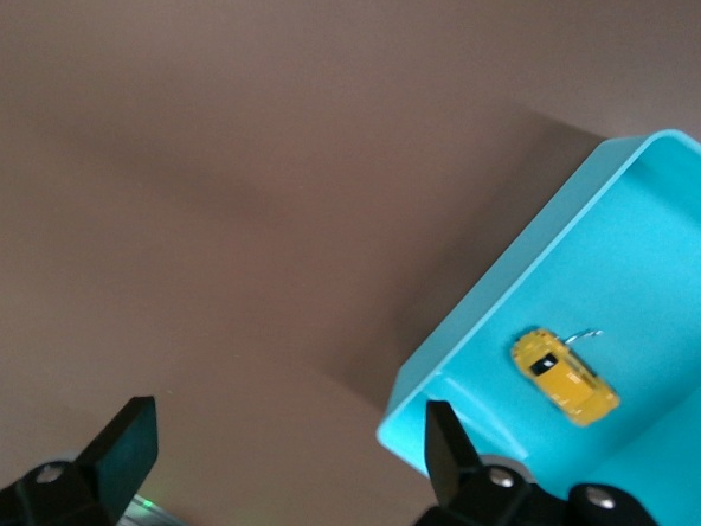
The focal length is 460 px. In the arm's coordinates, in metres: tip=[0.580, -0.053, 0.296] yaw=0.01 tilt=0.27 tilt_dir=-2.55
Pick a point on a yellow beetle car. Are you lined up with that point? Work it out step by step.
Yellow beetle car: pixel (544, 359)
Going straight down, the gripper lands at: (378, 226)
Error right in the picture ≈ 0.156 m
Error up in the picture ≈ -0.113 m
Picture right, in the arm's axes = (cos(yaw), sin(yaw)) = (cos(0.01), sin(0.01)) = (1.000, 0.010)
Picture up, in the arm's axes = (-sin(yaw), cos(yaw)) = (-0.010, 1.000)
Move = error right × picture right + error up × picture up = 0.156 × (1.000, 0.010) + (-0.113) × (-0.010, 1.000) = (0.157, -0.111) m
Goal = tip + move = (0.580, -0.053) + (0.157, -0.111) = (0.737, -0.164) m
Length of the move = √(0.157² + (-0.111)²) = 0.192 m
Lined up (within 0.02 m)? 0.192 ≥ 0.02, so no
